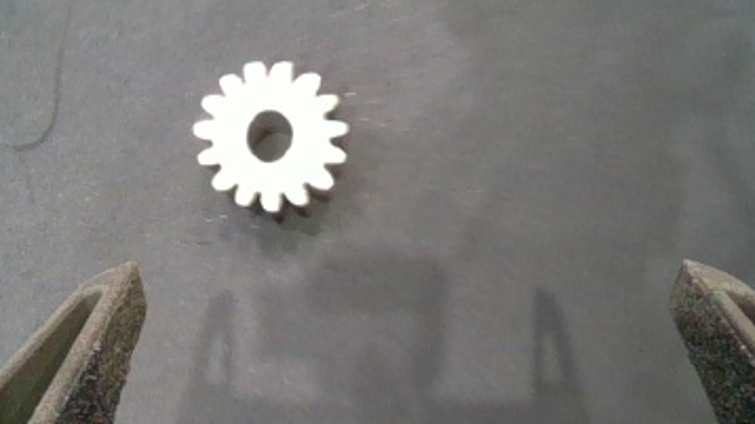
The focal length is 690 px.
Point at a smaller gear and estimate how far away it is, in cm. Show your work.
Position in the image: (273, 152)
Endpoints: (270, 68), (270, 212)
Size in pixels = 212 - 68 = 144 px
True size ≈ 4.1 cm
Distance = focal length × true size / size in pixels = 690 × 4.1 / 144 = 19.6 cm
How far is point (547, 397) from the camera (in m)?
0.23
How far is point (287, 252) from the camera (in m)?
0.22
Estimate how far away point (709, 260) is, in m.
0.22
